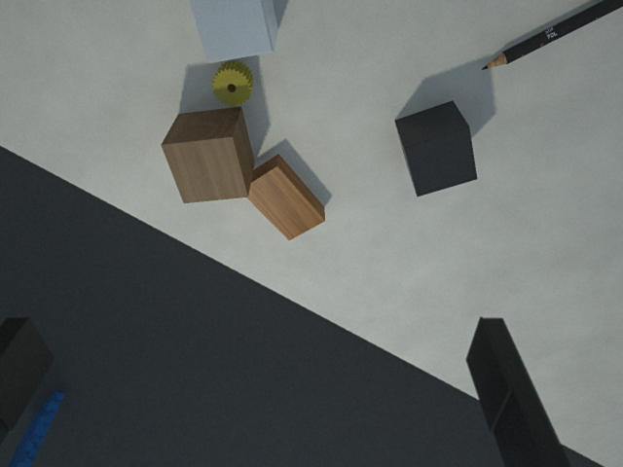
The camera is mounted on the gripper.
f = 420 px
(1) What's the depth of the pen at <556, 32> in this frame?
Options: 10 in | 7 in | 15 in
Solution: 10 in
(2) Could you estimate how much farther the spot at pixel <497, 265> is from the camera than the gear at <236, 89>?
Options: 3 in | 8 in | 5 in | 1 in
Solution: 5 in
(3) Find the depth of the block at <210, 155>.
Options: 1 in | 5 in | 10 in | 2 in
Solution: 10 in
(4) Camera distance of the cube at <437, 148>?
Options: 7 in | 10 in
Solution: 10 in
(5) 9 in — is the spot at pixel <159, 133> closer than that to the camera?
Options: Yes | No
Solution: No
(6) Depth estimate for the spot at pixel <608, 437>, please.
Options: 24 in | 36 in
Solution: 24 in
